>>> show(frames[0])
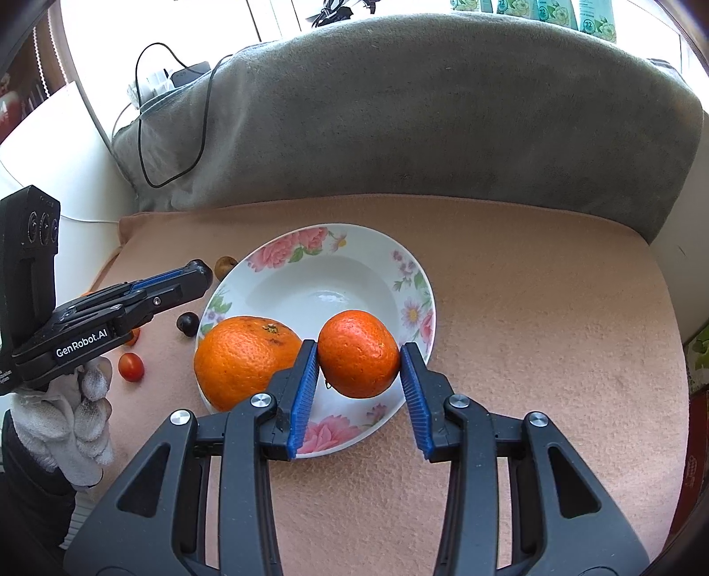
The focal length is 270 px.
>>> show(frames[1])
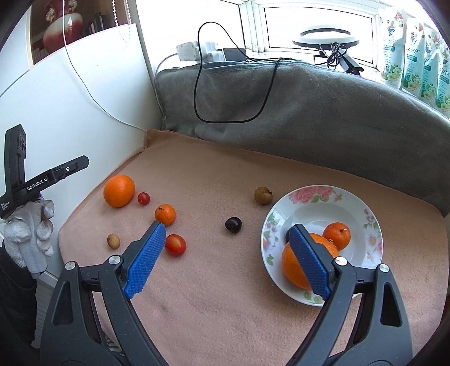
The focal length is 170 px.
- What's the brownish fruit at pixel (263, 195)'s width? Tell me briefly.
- The brownish fruit at pixel (263, 195) is roughly 29 mm across.
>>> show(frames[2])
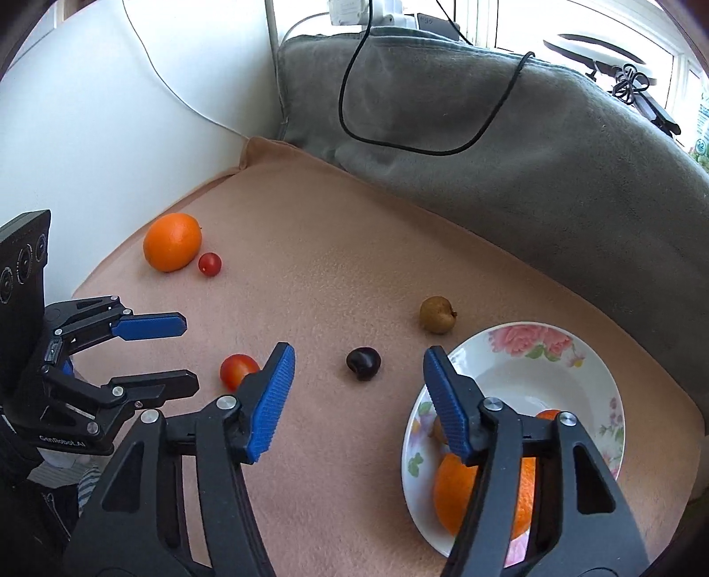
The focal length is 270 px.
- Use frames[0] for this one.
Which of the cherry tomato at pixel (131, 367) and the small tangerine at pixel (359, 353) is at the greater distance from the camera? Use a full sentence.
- Between the small tangerine at pixel (359, 353) and the cherry tomato at pixel (131, 367), the one that lies farther from the camera is the cherry tomato.
